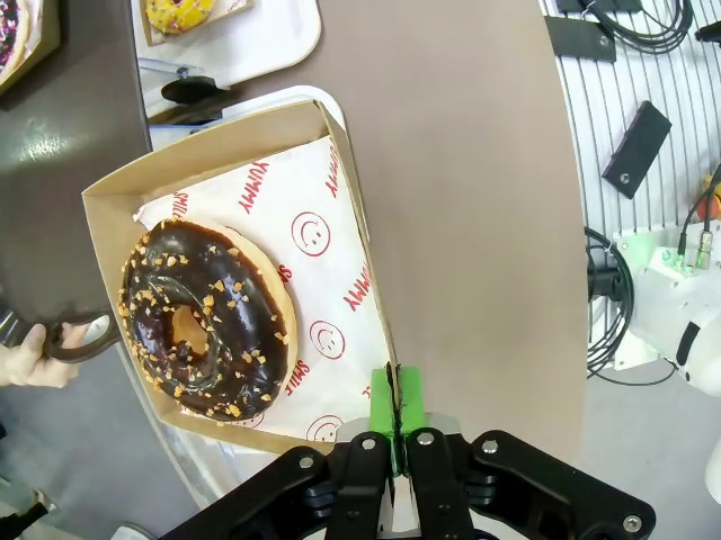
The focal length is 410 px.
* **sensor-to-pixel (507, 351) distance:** 47 cm
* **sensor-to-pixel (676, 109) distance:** 47 cm
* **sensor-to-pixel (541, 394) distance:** 49 cm
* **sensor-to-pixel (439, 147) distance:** 41 cm
